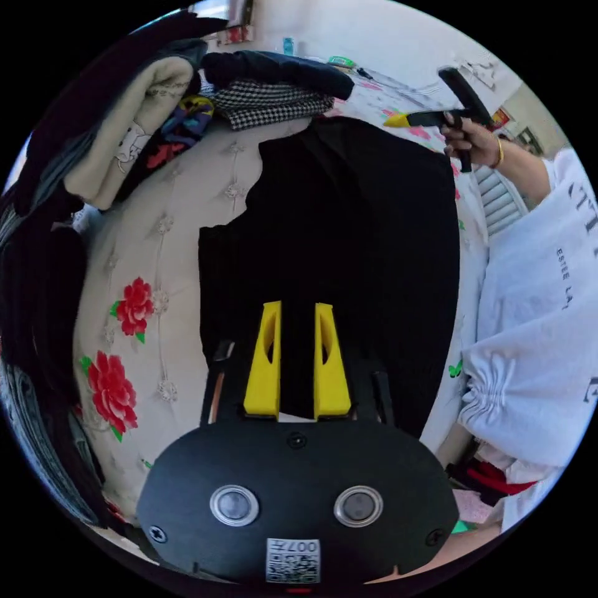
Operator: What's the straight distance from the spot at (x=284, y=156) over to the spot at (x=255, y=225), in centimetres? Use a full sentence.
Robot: Taking depth into account, the spot at (x=284, y=156) and the spot at (x=255, y=225) are 14.9 cm apart.
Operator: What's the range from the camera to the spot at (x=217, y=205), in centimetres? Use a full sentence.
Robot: From the lens, the spot at (x=217, y=205) is about 21.8 cm away.
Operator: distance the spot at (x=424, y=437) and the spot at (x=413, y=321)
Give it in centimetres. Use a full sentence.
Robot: The vector from the spot at (x=424, y=437) to the spot at (x=413, y=321) has a length of 21.3 cm.
